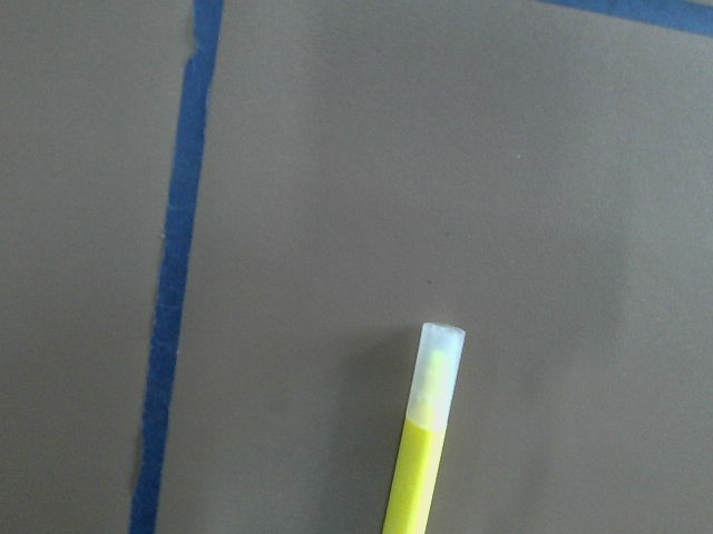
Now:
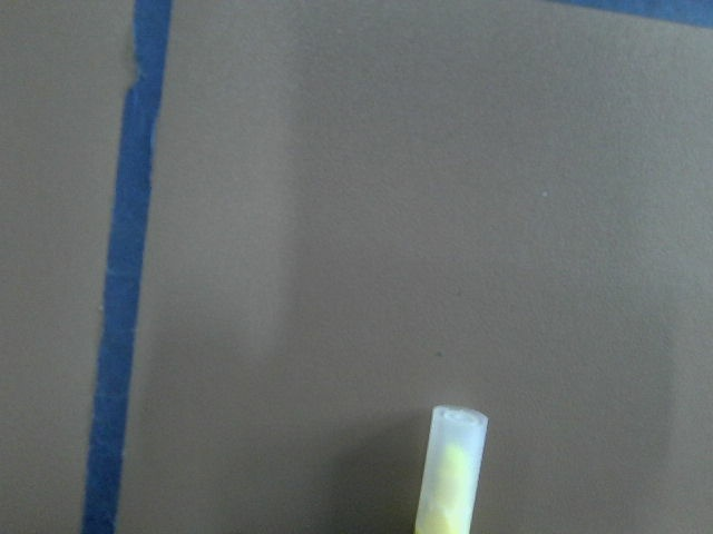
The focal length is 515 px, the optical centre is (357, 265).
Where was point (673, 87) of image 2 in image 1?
[625, 73]
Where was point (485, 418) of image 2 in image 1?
[463, 333]
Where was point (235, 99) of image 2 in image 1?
[274, 71]
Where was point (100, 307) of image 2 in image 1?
[162, 235]
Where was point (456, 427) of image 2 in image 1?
[440, 339]
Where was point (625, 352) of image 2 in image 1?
[577, 285]
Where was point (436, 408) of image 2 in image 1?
[425, 324]
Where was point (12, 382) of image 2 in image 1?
[90, 293]
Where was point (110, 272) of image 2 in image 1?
[170, 207]
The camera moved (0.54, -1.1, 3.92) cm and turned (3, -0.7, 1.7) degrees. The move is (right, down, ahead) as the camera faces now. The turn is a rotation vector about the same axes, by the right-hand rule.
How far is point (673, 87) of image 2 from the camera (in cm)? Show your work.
Same point in image 1: (625, 73)
Lens distortion: small
Without the rotation = (625, 73) rotated by (-3, 0.7, -1.7) degrees = (623, 94)
Shift in x = 623 - 673 = -50 px
Pixels from centre = 623 - 357 = 266 px
Depth = (focal length * move right - pixels from centre * move ahead) / shift = (515 * 0.54 - 266 * 3.92) / (-50) = (278.1 - 1042.72) / (-50) = -764.62 / (-50) = 15.3 cm
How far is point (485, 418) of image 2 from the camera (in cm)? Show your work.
Same point in image 1: (463, 333)
Lens distortion: small
Without the rotation = (463, 333) rotated by (-3, 0.7, -1.7) degrees = (473, 358)
Shift in y = 358 - 418 = -60 px
Pixels from centre = 358 - 265 = 93 px
Depth = (focal length * move down - pixels from centre * move ahead) / shift = (515 * (-1.1) - 93 * 3.92) / (-60) = (-566.5 - 364.56) / (-60) = -931.06 / (-60) = 15.5 cm
